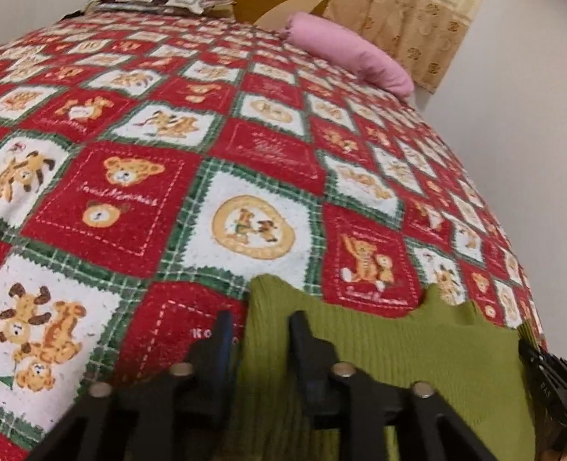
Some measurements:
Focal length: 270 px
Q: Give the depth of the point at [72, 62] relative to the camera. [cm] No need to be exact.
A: It's roughly 24 centimeters from the lens.
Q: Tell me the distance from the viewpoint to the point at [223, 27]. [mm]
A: It's 692 millimeters away.
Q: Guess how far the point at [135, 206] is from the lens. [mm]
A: Its depth is about 129 millimeters.
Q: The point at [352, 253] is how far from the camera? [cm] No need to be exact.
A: Close to 18 centimeters.
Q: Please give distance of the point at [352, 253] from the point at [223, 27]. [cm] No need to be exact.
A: It comes to 89 centimeters.
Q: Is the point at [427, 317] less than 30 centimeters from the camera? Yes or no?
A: Yes.
